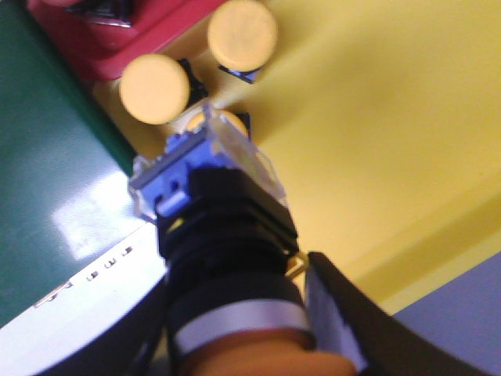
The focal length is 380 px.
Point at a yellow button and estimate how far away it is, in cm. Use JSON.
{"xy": [243, 31], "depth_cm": 21.0}
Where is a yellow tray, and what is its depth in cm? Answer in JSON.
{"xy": [373, 105], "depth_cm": 28.7}
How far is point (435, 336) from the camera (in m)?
0.317
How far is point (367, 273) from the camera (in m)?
0.309
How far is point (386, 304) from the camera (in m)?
0.284
